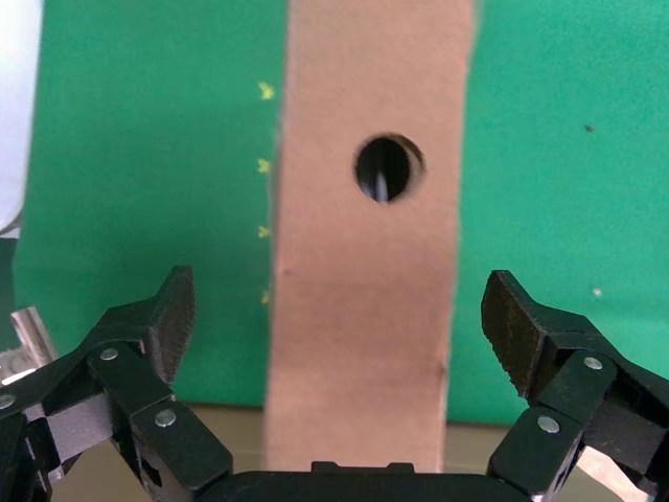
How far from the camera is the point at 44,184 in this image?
0.358 metres

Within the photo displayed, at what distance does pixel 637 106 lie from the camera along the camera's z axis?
1.344 feet

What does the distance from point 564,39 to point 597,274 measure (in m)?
0.207

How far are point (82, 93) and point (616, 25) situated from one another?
457 millimetres

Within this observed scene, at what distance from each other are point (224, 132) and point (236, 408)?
0.728ft

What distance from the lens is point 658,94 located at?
16.17 inches

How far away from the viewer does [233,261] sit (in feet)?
1.193

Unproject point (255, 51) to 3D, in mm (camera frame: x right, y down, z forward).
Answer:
(-64, -162, 368)

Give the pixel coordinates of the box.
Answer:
(370, 241)

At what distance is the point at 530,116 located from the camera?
0.405 metres

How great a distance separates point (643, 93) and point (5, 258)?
0.590 m

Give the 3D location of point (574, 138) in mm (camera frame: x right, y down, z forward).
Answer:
(209, -98, 407)

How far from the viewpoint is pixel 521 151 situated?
40.4cm

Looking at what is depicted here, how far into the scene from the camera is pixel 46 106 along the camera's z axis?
1.177ft

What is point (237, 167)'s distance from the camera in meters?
0.365
